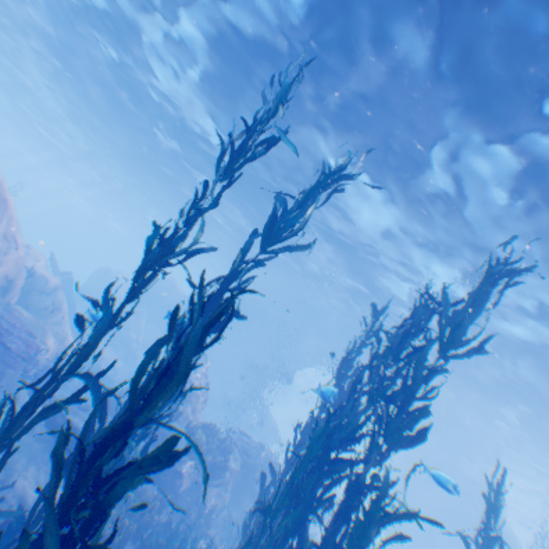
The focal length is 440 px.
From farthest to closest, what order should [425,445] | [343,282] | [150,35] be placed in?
[425,445] → [343,282] → [150,35]

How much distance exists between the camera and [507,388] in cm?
2454

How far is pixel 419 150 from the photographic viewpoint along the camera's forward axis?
1293 centimetres

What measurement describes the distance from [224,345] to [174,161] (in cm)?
1380

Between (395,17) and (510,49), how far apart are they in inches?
104

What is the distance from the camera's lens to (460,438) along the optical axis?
1282 inches

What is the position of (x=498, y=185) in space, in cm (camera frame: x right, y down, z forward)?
(632, -258, 1225)

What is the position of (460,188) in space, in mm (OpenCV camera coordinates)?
(5689, -2702, 13275)

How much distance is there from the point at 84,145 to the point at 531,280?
112 feet

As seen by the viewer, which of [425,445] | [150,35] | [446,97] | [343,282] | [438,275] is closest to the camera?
[446,97]

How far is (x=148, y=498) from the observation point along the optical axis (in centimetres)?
1175

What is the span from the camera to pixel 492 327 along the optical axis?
64.7 feet

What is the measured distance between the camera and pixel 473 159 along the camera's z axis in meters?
11.9

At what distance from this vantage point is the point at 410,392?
6769 mm

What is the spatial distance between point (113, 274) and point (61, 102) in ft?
44.8

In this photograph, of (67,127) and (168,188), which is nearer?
(168,188)

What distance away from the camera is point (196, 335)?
4264 mm

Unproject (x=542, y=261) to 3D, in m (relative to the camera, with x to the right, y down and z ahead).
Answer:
(8.42, -0.49, 13.98)

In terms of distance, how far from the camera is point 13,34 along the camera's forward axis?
24819 millimetres

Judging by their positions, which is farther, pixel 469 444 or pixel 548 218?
pixel 469 444

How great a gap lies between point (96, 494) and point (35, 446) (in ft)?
26.7

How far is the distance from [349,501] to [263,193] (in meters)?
17.7

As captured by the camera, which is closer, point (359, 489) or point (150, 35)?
point (359, 489)
